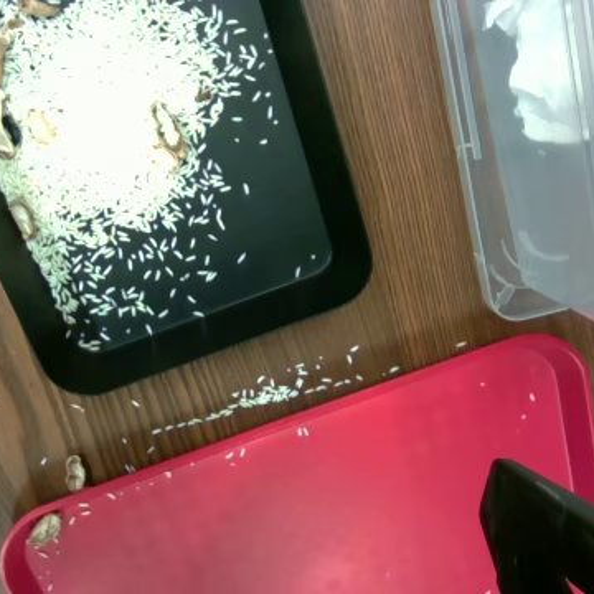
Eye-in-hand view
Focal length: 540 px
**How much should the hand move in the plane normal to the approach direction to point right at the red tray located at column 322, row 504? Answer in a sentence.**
Move the gripper 0.067 metres to the right and 0.221 metres down.

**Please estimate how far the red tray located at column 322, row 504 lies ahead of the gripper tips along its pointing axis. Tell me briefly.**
Around 0.201 metres forward.

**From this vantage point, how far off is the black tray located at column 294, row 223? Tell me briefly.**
That's 0.319 metres.

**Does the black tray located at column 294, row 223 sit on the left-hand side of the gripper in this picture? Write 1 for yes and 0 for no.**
0

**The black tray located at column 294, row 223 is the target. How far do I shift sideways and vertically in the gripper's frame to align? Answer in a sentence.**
It's 0.040 metres to the right and 0.029 metres down in the gripper's frame.

